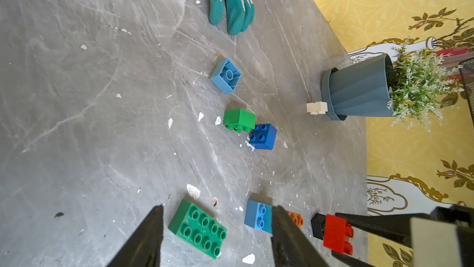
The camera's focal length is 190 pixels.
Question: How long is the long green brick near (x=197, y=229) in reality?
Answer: Approximately 65mm.

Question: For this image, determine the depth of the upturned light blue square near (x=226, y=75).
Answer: Approximately 259mm.

